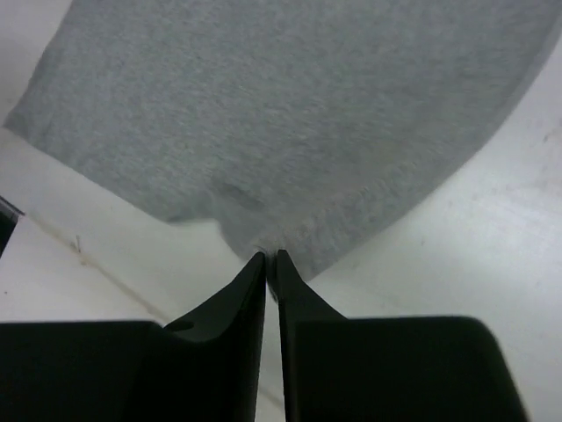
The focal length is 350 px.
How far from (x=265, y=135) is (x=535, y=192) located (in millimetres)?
193

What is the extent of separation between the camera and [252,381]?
2.84 inches

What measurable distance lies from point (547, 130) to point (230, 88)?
234 millimetres

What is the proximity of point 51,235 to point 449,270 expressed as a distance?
345mm

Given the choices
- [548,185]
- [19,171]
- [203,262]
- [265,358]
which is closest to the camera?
[265,358]

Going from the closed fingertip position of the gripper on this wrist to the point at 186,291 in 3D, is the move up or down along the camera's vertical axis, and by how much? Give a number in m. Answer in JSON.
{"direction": "down", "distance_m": 0.044}

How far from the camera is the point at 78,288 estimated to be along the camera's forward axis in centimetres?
30.7

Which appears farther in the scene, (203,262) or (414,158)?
(203,262)

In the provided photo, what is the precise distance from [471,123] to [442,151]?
0.090ft

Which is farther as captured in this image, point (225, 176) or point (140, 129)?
point (140, 129)

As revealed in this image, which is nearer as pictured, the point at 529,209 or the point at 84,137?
the point at 529,209

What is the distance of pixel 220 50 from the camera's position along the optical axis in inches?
11.68

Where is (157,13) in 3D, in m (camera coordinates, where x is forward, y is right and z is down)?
(0.319, -0.117, -0.187)

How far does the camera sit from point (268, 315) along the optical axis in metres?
0.083

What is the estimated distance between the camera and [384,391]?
0.029 metres

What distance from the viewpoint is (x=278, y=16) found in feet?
0.934

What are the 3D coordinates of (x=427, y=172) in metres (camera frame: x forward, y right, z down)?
(0.242, 0.102, -0.029)

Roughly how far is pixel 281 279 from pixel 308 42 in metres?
0.228

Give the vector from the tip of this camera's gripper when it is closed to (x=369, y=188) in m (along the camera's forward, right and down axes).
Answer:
(0.101, 0.068, -0.038)

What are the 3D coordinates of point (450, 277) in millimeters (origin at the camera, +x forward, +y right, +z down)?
(232, 114, 43)

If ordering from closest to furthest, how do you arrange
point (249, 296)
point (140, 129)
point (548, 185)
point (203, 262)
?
point (249, 296)
point (548, 185)
point (203, 262)
point (140, 129)

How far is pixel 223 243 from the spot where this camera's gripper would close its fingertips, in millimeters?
136

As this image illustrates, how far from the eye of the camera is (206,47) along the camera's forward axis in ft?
0.987

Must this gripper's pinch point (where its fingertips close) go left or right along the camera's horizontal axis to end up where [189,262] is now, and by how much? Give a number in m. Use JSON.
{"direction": "left", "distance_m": 0.072}

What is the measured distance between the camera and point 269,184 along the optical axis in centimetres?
27.1

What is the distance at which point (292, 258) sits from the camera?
0.845 ft

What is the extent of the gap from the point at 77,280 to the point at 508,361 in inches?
13.49
